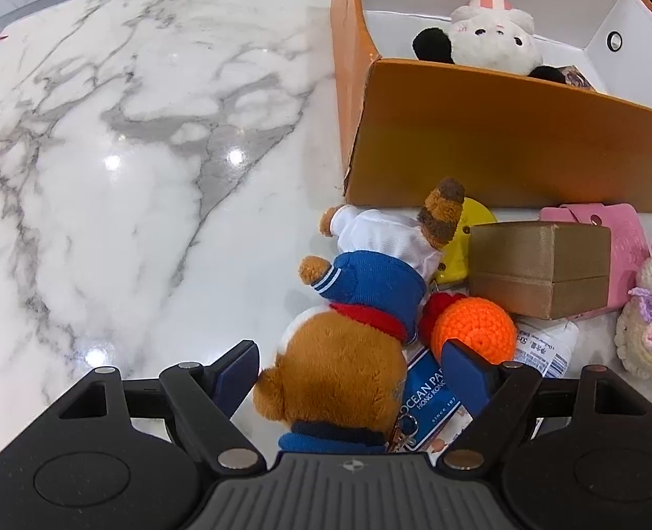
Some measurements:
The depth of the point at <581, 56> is 286mm.
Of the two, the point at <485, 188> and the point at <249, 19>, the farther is the point at <249, 19>.
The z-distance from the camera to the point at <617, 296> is 195mm.
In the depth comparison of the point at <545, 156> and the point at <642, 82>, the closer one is the point at <545, 156>.
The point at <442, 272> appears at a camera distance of 194mm.
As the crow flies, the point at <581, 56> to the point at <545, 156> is 241mm.
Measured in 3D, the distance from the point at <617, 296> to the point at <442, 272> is 127mm.
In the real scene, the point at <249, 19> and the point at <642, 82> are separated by 359mm, point to point.
